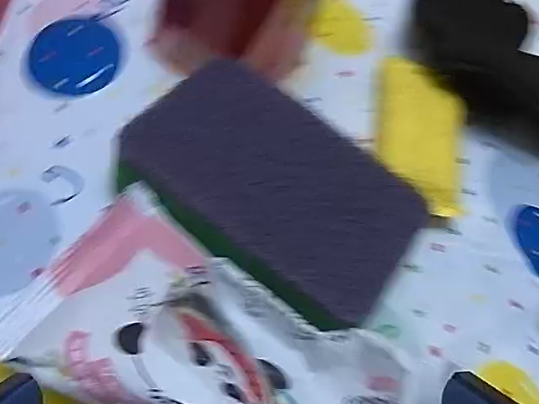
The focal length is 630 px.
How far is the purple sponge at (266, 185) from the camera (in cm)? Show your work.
Actual size ~ 10.3 cm
Edge pixels: (153, 104), (391, 275)
Size in pixels = sqrt((391 - 153)**2 + (275 - 104)**2) = 293 px
Depth = focal length * actual size / size in pixels = 630 * 10.3 / 293 = 22.1 cm
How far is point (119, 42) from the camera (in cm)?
27.6
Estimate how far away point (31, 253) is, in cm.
21.4
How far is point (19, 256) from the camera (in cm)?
21.2
